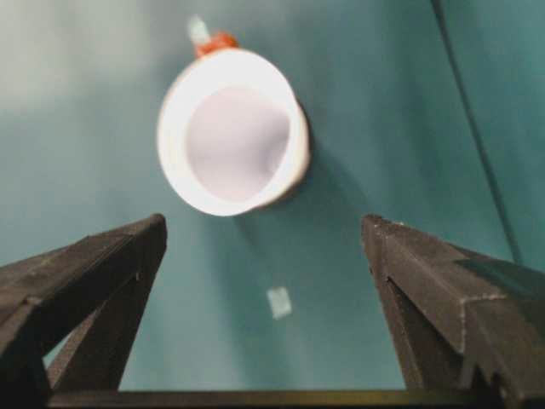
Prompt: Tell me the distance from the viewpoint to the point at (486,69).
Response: 346 mm

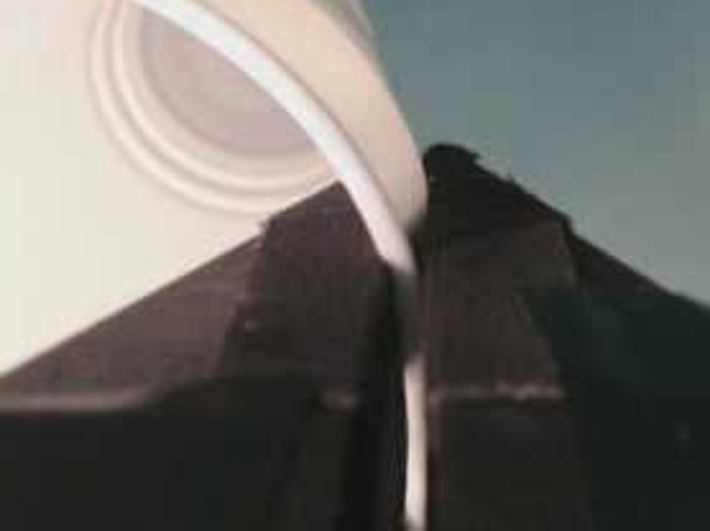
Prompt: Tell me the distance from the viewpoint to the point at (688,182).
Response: 335 mm

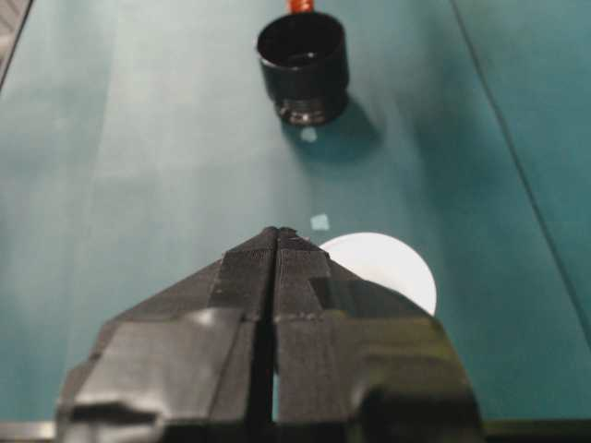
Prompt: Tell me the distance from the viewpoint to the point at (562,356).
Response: 342 mm

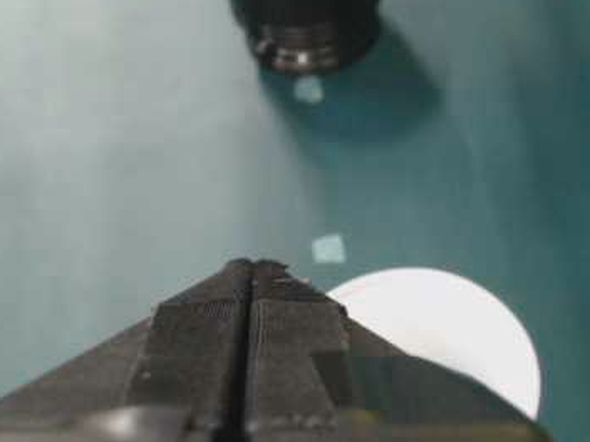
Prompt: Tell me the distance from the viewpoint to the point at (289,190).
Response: 452 mm

